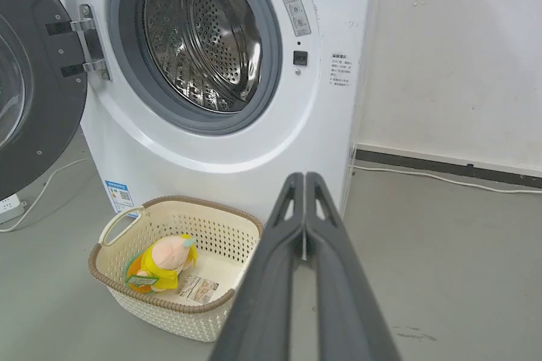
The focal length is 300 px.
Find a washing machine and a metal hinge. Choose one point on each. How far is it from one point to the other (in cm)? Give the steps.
Washing machine: at (185, 50), depth ≈ 73.3 cm
Metal hinge: at (84, 26), depth ≈ 52.9 cm
Offset in the image plane ≈ 11.7 cm
Depth offset = 73.3 − 52.9 = 20.4 cm
Straight-line distance = √(offset in the image plane² + depth offset²) = √(11.7² + 20.4²) = 23.5 cm
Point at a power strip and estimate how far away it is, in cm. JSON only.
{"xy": [6, 209], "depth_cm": 81.6}
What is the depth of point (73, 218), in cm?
83.4
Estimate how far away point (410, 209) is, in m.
0.896
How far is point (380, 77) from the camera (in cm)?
95.0
